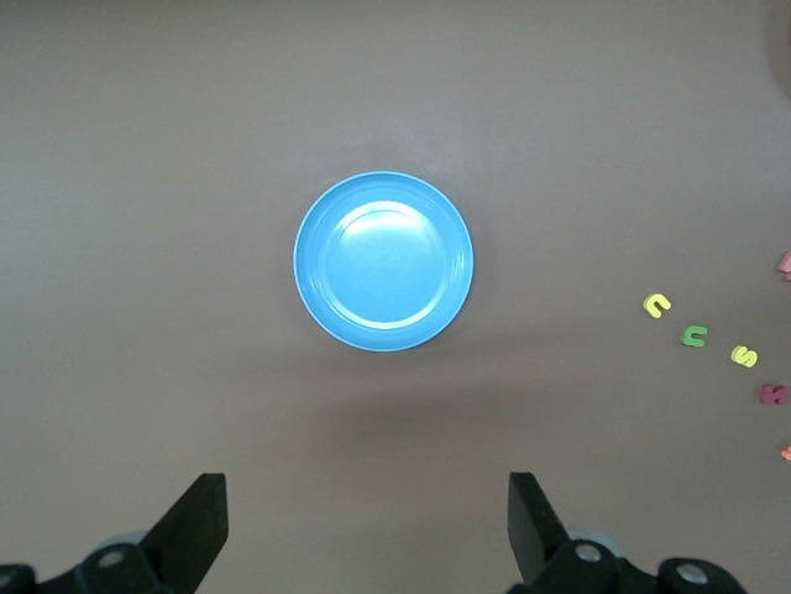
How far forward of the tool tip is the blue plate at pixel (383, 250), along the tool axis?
approximately 38.6 centimeters
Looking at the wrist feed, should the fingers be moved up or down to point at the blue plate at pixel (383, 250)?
up
